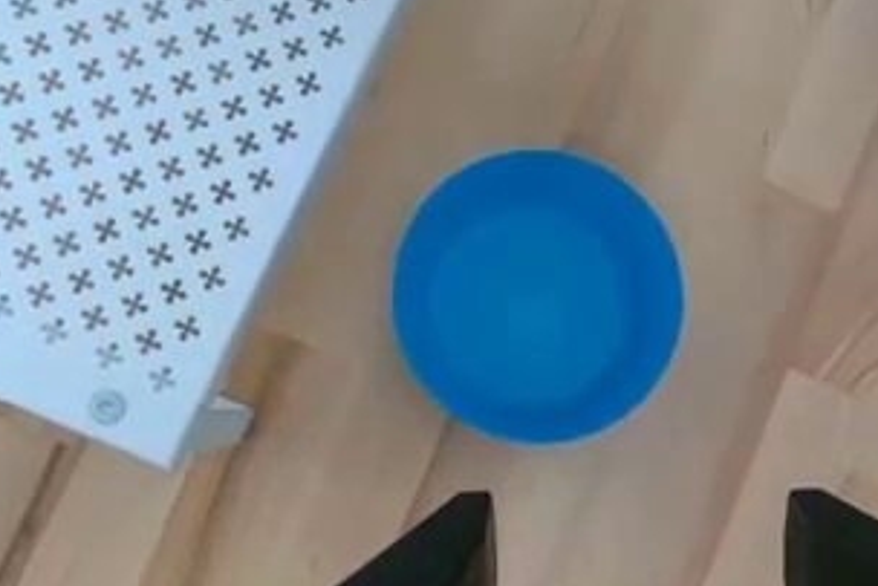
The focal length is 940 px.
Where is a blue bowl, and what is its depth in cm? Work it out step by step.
Pixel: (538, 269)
Endpoints: (433, 193), (639, 399)
Span in pixels = √((639 - 433)² + (399 - 193)²) = 291 px
True span ≈ 12.1 cm
Depth = focal length × true span / span in pixels = 940 × 12.1 / 291 = 39.1 cm
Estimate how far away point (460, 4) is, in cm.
42.5
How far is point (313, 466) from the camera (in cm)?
40.6
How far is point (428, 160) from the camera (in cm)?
42.0
